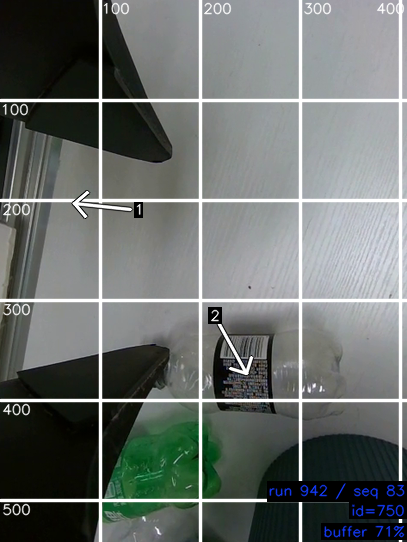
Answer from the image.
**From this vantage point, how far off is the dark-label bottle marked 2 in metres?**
0.229 m.

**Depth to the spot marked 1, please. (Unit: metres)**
0.298 m.

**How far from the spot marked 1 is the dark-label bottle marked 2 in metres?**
0.206 m.

